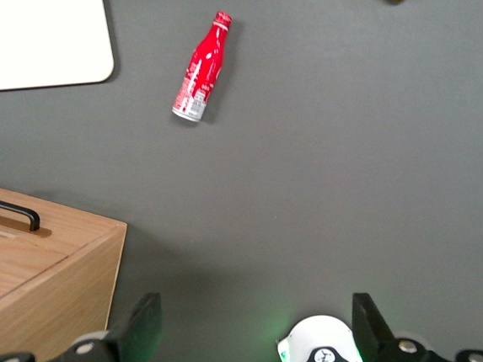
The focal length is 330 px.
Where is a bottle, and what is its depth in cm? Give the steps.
Location: (206, 59)
Opposite edges: (184, 118), (225, 13)
Apparent size = sqrt((225 - 184)^2 + (118 - 13)^2) = 113 px
Real size: about 19.0 cm
Depth = focal length * real size / apparent size = 330 * 19.0 / 113 = 55.5 cm
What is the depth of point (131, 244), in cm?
65.9
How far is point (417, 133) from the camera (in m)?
0.61
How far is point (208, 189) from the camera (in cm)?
63.6
